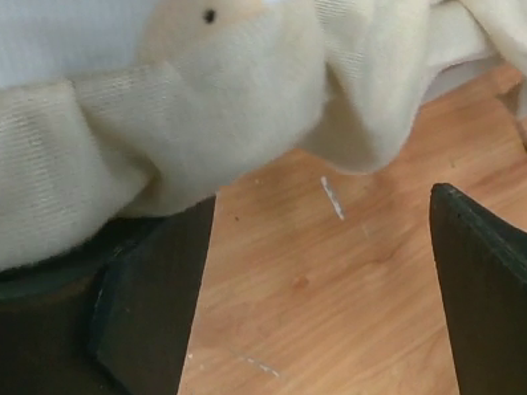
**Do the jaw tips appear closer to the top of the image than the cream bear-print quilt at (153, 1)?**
No.

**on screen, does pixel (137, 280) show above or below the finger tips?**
In the image, pixel (137, 280) is below the finger tips.

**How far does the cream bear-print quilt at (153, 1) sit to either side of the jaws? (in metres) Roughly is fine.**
I'd say 0.03 m to the left.

